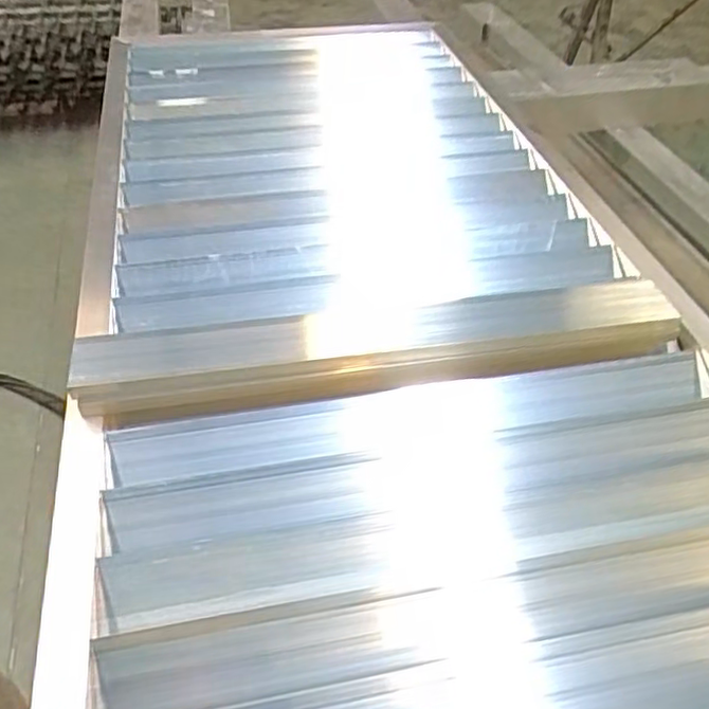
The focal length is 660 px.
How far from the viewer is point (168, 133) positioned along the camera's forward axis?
1.139m

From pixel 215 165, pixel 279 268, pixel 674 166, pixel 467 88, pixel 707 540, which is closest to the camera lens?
pixel 707 540

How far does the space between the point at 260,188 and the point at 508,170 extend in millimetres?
427

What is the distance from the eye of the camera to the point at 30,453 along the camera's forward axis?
5.442 feet

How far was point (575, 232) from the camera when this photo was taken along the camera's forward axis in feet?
3.330

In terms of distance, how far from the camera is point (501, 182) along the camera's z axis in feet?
3.671

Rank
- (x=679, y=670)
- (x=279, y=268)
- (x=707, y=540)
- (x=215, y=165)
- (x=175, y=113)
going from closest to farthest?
(x=679, y=670) < (x=707, y=540) < (x=279, y=268) < (x=215, y=165) < (x=175, y=113)

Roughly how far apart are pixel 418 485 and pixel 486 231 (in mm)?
476

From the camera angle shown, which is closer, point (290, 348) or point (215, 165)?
point (290, 348)

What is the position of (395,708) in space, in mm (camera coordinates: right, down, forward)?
(33, 283, 532)

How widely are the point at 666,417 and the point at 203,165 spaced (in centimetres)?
77.5

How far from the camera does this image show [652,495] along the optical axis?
697 mm

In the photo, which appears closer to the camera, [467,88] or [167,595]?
[167,595]

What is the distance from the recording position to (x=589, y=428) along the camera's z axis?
74.8cm

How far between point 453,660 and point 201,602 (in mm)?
228

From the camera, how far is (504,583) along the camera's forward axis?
0.611 metres

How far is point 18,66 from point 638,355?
8.055 ft

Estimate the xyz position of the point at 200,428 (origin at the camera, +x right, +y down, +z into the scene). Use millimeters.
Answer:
(-166, 79, 718)

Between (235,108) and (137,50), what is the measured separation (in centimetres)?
33.3

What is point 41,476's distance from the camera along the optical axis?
162.8 cm

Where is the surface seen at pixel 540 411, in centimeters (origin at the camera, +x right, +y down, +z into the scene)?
(21.2, 6.5, 75.8)

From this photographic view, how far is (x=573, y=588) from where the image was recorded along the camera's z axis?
2.002ft

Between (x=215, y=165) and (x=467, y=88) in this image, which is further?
(x=467, y=88)
